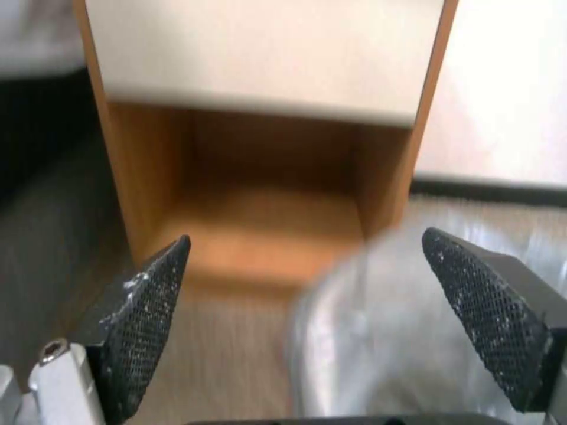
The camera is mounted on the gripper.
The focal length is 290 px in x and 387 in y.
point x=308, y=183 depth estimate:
64.4 centimeters
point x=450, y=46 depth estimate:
60.9 centimeters
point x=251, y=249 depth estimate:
50.2 centimeters
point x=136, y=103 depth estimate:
40.1 centimeters
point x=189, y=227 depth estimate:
51.9 centimeters
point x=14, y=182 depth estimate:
34.1 centimeters
